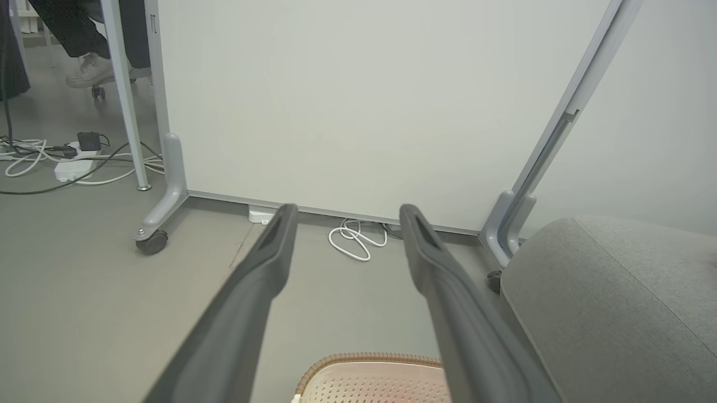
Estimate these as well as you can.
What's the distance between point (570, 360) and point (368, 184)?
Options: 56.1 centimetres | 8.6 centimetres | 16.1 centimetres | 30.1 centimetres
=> 56.1 centimetres
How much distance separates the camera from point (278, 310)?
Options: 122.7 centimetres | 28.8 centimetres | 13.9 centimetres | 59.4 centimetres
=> 59.4 centimetres
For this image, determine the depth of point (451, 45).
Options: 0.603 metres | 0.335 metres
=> 0.603 metres
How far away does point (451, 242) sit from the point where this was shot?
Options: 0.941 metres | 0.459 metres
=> 0.941 metres
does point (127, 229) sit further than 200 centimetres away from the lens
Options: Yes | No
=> No
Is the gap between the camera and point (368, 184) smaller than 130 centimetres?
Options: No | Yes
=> Yes
